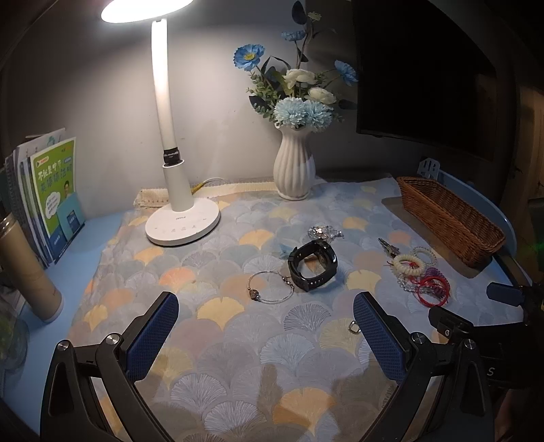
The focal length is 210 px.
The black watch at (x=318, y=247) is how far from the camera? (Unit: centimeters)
28.5 cm
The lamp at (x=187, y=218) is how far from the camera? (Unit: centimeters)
39.1 cm
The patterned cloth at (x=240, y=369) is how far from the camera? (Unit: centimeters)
17.8 cm
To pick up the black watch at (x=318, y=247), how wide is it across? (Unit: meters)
0.063 m
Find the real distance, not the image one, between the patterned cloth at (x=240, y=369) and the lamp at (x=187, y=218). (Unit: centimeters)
29.8 cm
